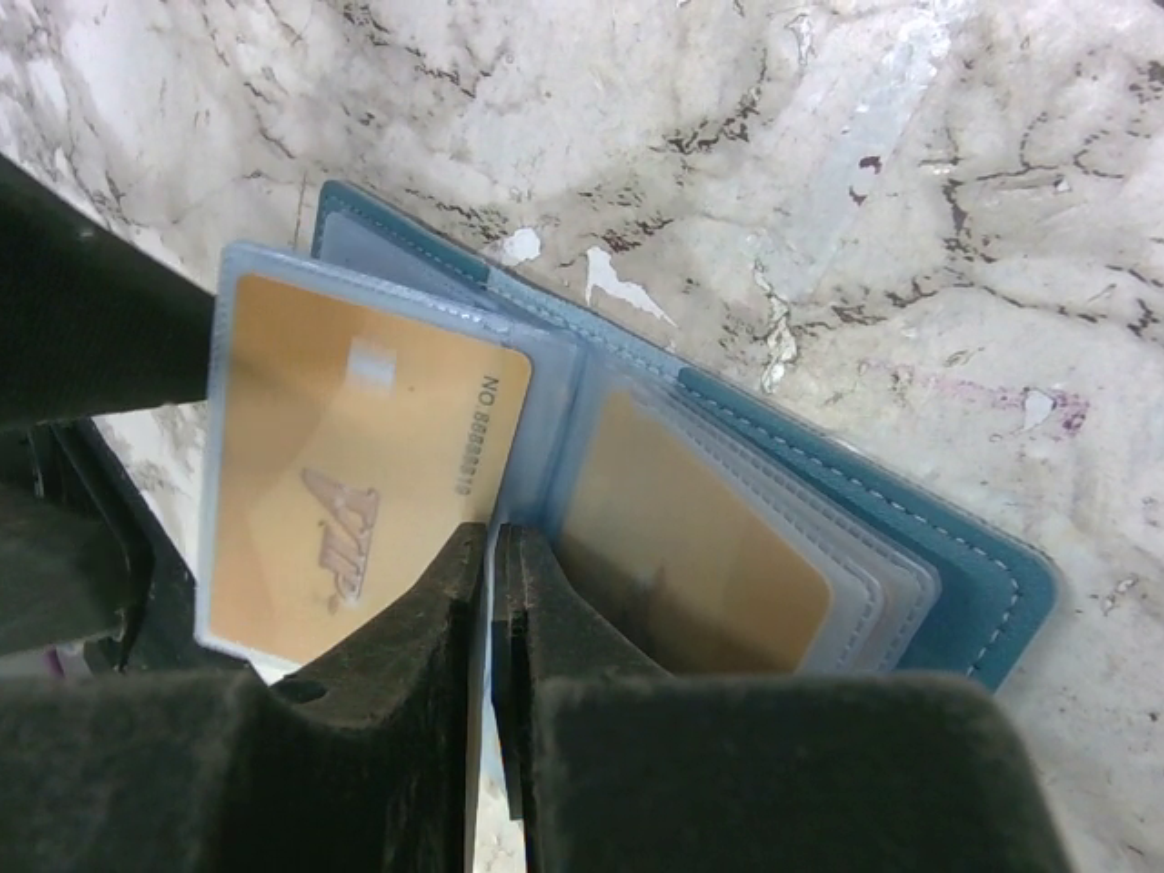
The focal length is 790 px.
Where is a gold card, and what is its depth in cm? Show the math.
Location: (375, 401)
Opposite edges: (222, 453), (471, 521)
Size in the image = sqrt((471 - 222)^2 + (521 - 453)^2) = 258 px
Actual size ≈ 4.8 cm
Depth = focal length * actual size / size in the image = 790 * 4.8 / 258 = 14.7 cm
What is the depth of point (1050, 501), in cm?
9.3
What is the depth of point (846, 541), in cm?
9.8
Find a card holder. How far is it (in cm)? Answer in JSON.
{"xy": [995, 595], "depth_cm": 9.6}
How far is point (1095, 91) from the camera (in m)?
0.084
